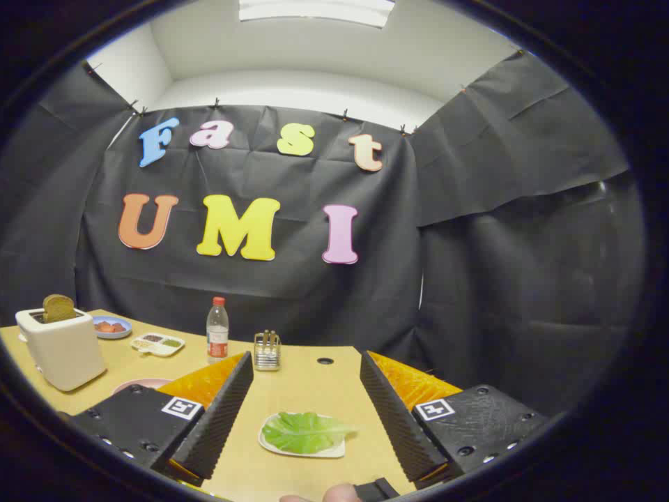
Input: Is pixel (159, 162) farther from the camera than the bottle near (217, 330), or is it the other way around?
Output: That would be pixel (159, 162).
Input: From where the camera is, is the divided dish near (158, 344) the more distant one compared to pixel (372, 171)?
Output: No.
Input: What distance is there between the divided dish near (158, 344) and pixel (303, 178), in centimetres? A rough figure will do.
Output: Around 102 cm, point to point.
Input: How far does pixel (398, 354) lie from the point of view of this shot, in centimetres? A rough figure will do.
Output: Somewhere near 105 cm.
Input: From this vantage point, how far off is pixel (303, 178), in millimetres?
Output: Somewhere near 1048 mm.
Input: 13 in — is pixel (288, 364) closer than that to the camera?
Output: No.
